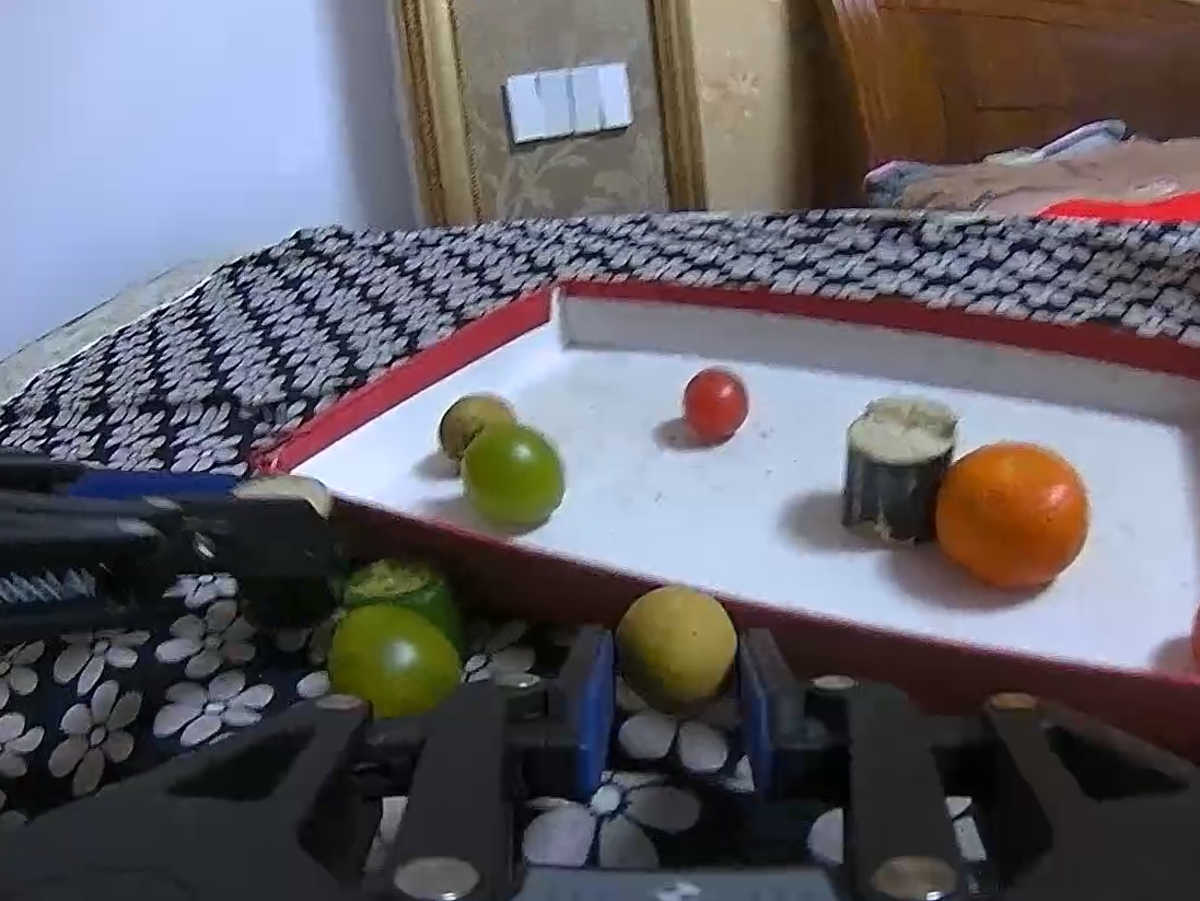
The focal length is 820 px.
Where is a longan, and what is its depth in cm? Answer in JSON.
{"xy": [675, 648], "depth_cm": 13.6}
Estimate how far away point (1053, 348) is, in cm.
30.6
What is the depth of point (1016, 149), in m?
1.352
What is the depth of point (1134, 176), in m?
1.185
